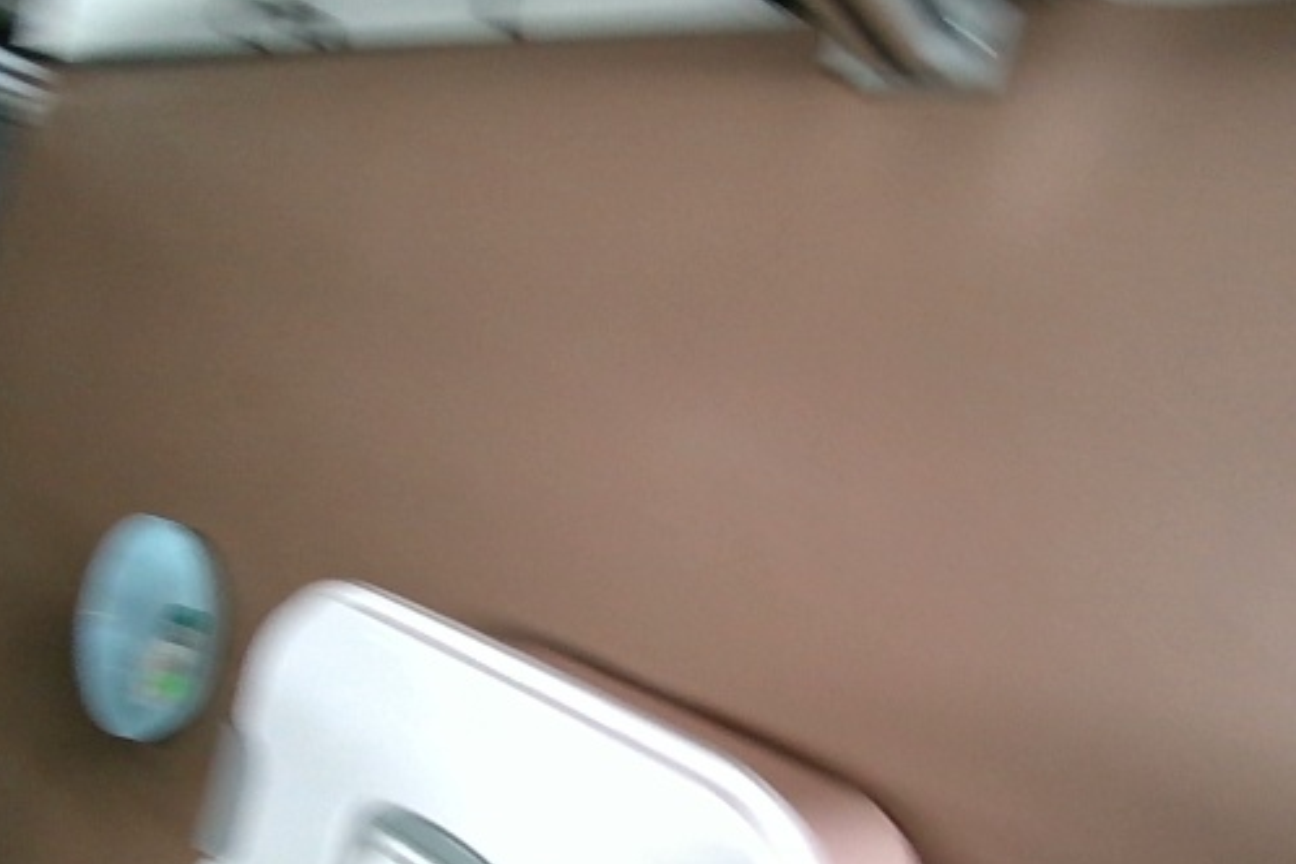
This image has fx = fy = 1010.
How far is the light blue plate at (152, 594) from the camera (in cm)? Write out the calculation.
Real size: about 18.6 cm
Edge pixels: (134, 740), (162, 518)
Apparent size = sqrt((162 - 134)^2 + (740 - 518)^2) = 224 px
Distance = focal length * real size / apparent size = 1010 * 18.6 / 224 = 83.9 cm
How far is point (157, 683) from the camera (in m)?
0.81
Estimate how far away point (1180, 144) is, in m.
0.42
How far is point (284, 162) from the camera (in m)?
0.83
